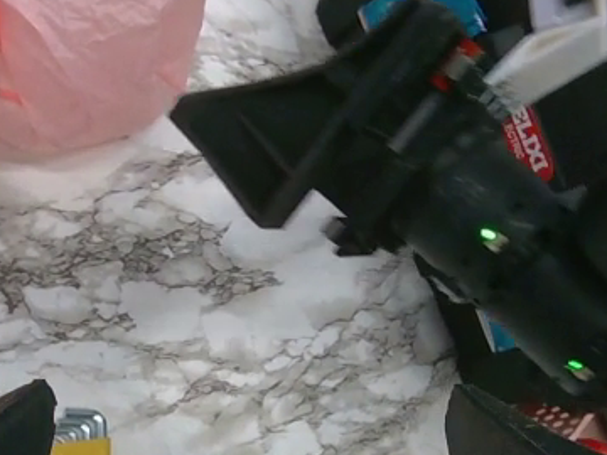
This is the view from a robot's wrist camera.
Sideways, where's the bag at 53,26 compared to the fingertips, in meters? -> left: 0.098
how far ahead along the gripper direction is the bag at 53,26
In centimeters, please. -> 22.1
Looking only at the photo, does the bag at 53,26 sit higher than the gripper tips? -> yes
